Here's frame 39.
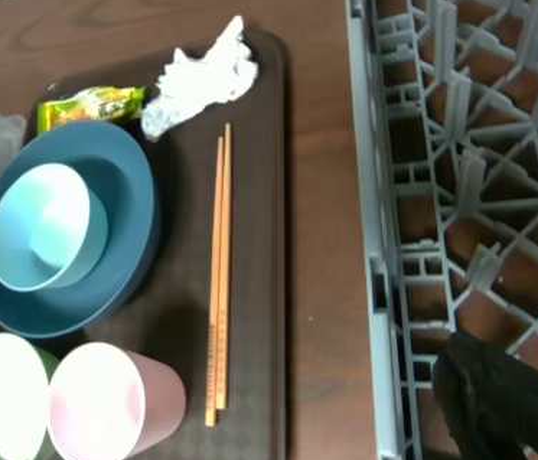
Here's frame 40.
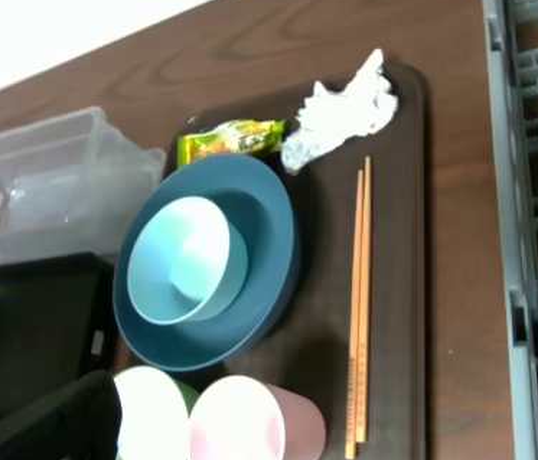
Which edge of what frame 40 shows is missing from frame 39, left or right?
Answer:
left
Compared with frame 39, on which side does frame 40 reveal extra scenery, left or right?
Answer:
left
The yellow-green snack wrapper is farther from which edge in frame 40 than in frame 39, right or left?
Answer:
left
